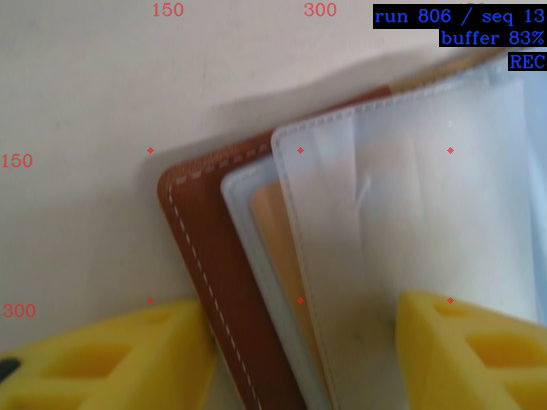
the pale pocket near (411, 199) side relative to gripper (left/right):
right
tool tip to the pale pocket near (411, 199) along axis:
1 cm
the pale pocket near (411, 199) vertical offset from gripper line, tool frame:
2 cm up
